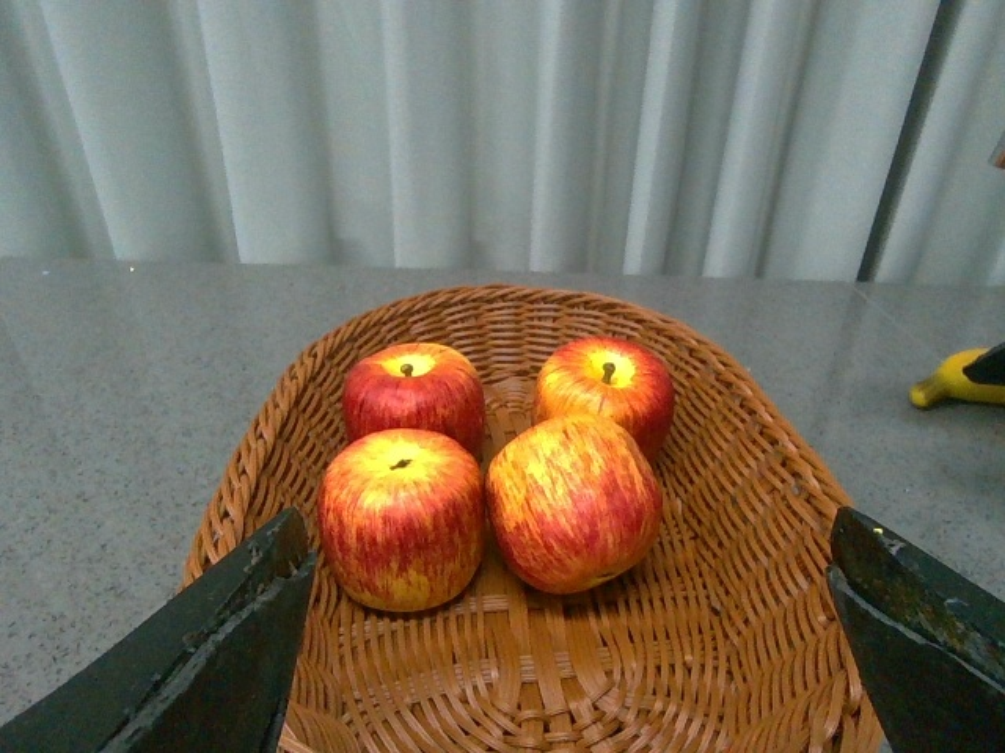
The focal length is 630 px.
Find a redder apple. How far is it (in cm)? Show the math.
Position in the image: (399, 494)
Edge pixels: (401, 430), (401, 611)
Span in the image = 611 - 430 = 181 px
True span ~ 7.1 cm
Distance = focal length * true span / span in the image = 630 * 7.1 / 181 = 24.7 cm
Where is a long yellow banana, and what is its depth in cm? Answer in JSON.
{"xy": [947, 383], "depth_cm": 42.3}
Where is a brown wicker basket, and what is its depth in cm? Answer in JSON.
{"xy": [710, 650], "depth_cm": 24.1}
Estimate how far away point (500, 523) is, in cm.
24.4
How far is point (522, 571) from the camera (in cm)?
24.4
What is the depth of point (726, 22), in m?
0.557
